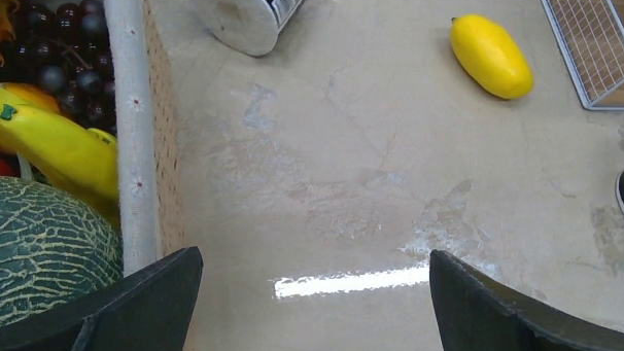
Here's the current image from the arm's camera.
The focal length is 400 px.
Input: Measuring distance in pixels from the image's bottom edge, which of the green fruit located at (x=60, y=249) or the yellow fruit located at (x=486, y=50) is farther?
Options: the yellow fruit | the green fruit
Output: the yellow fruit
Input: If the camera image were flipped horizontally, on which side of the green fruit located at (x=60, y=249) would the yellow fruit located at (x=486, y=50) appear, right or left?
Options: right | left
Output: left
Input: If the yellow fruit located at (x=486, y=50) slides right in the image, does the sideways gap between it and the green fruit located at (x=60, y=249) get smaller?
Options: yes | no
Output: no
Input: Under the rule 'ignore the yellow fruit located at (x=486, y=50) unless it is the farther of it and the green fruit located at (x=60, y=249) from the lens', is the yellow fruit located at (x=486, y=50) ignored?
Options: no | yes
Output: no
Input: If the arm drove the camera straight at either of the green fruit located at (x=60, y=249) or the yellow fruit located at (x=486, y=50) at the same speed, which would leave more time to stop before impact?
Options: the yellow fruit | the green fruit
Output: the yellow fruit
